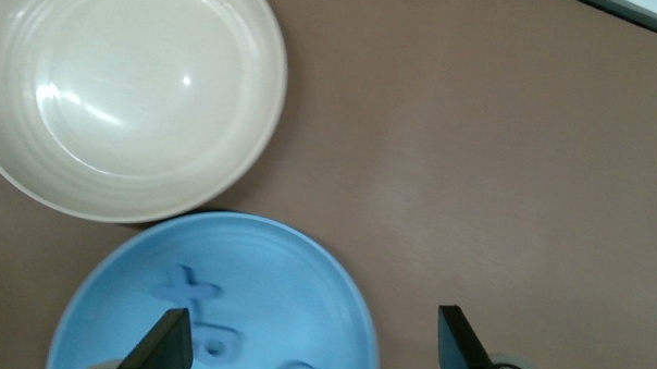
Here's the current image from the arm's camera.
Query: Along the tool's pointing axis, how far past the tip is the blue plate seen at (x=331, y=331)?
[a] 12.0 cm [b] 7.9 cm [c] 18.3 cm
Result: a
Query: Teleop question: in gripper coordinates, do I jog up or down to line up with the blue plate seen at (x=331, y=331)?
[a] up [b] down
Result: b
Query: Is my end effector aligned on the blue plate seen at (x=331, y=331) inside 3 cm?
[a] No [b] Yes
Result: a
